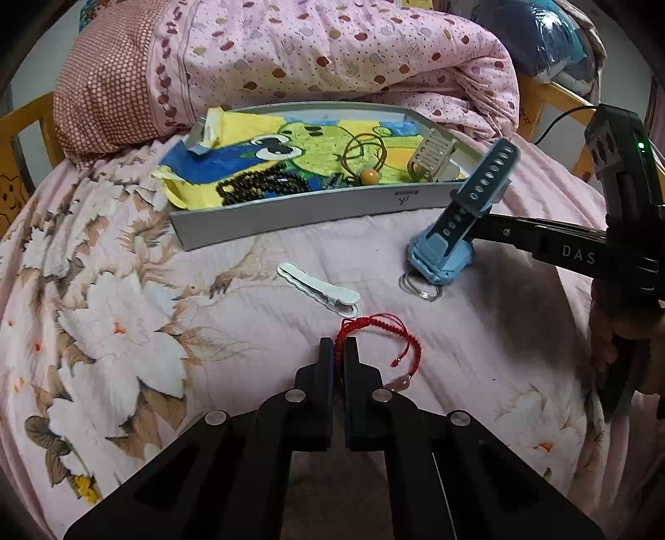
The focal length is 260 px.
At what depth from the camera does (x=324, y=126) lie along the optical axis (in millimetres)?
330

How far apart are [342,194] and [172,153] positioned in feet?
0.530

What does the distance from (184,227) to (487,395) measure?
0.222 meters

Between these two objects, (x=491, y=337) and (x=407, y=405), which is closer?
(x=407, y=405)

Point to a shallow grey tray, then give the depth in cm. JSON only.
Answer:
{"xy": [290, 212], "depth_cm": 17.5}

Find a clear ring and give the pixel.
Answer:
(420, 287)

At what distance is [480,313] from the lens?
0.155m

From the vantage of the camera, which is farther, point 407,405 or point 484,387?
point 484,387

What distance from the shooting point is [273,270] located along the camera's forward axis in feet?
0.524

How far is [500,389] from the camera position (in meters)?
0.120

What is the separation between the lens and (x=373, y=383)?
83 mm

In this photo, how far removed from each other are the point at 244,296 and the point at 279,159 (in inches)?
7.24

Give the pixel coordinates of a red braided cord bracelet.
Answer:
(385,337)

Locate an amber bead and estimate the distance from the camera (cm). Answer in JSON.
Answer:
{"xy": [369, 177], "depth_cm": 21.8}

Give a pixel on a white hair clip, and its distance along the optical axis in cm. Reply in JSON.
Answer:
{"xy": [317, 288], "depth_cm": 15.1}

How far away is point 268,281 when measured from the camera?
0.153 m

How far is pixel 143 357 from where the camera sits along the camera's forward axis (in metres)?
0.113

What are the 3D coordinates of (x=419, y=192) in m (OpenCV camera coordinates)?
(0.072, -0.073, 0.197)

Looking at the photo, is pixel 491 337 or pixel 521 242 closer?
pixel 521 242

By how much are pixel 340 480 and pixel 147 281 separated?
169mm

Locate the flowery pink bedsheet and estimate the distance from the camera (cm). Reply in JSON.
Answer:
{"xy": [124, 316], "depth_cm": 12.6}

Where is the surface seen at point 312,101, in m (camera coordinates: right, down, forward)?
(-0.034, -0.283, 0.331)

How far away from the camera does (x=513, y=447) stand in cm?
9.5
